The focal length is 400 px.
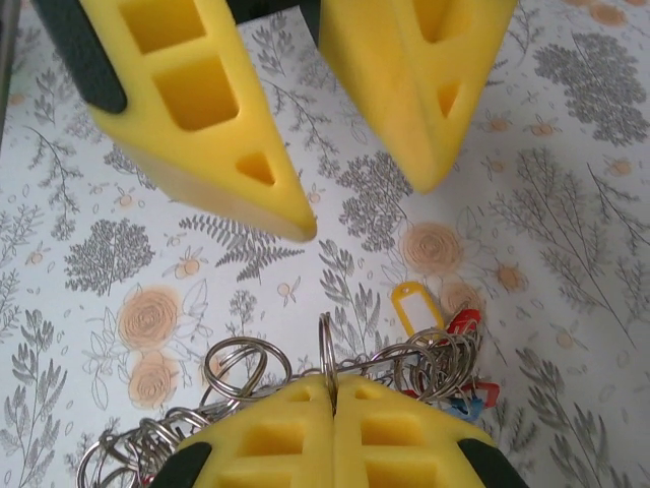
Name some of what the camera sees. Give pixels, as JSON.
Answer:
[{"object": "keyring", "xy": [327, 351]}]

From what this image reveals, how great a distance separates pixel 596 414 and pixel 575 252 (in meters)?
0.103

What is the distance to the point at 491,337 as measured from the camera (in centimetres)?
24.6

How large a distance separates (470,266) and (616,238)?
106 millimetres

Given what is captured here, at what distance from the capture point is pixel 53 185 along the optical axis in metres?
0.308

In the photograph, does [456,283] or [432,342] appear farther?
[456,283]

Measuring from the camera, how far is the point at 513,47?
1.178ft

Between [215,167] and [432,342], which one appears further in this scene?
[432,342]

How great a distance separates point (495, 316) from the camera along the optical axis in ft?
0.825

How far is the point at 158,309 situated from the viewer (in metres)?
0.261

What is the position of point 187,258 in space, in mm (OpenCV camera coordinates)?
(-98, 10, 276)

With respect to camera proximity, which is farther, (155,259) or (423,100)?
(155,259)

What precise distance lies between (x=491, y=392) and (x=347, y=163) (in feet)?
0.610

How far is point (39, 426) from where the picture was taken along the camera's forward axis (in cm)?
23.1

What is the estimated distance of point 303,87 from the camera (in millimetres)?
345

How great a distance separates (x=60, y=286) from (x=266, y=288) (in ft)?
0.471

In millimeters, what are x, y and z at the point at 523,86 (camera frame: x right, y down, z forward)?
(168, -134, 337)

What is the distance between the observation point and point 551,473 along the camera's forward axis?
213mm
